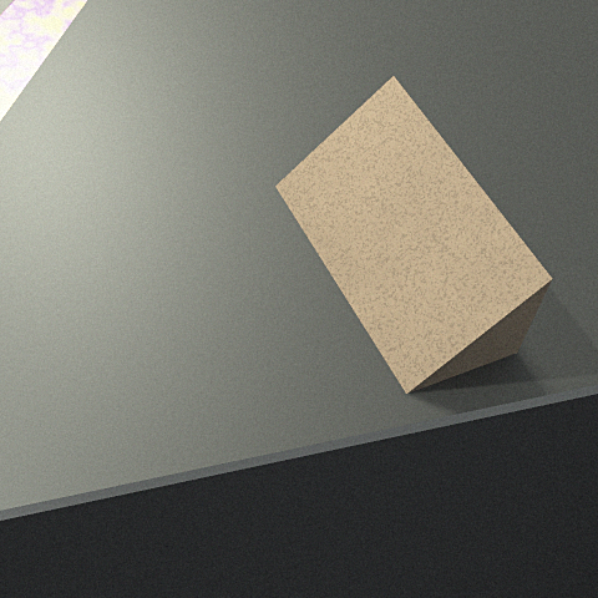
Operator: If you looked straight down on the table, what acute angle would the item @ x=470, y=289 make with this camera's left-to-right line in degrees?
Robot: 64
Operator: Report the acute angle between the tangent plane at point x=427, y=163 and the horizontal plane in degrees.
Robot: 43
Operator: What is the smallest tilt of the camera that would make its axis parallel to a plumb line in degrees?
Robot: 37
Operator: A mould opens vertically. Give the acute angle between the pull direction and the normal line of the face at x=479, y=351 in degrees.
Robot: 90
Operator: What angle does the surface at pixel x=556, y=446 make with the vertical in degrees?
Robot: 0
